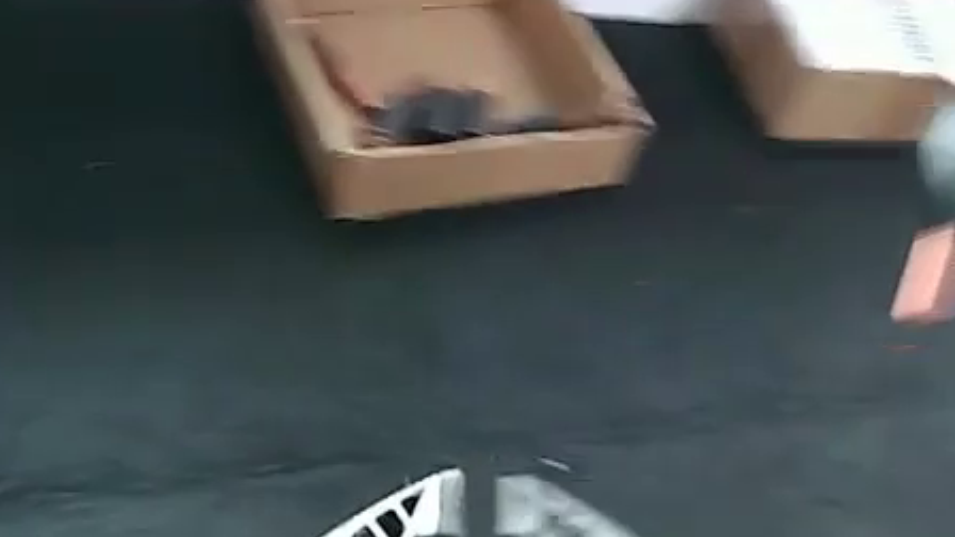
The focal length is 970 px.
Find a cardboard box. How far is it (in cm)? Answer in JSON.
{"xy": [495, 167], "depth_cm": 44.2}
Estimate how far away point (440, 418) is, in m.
0.386
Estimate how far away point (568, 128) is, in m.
0.488
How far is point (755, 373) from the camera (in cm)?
44.3
